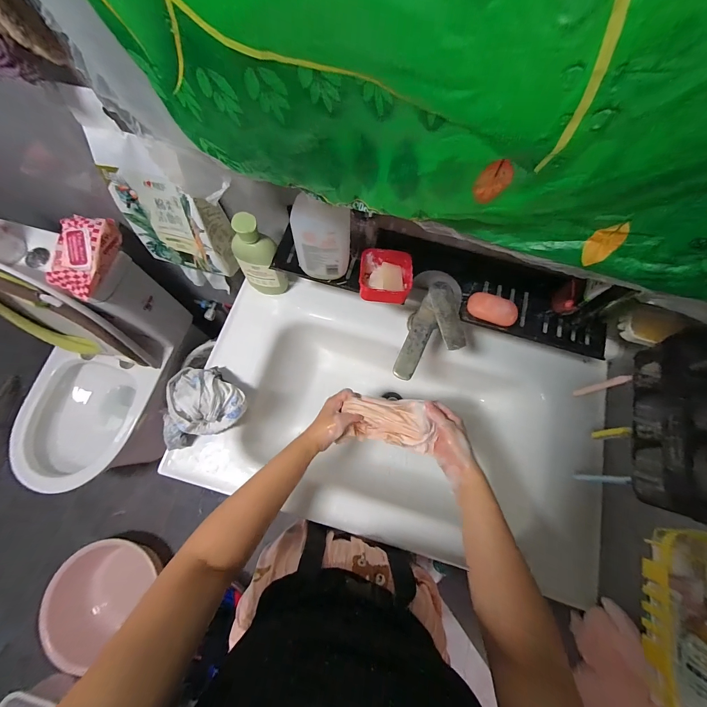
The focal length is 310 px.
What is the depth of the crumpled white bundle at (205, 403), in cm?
59.0
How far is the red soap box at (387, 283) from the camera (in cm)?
54.0
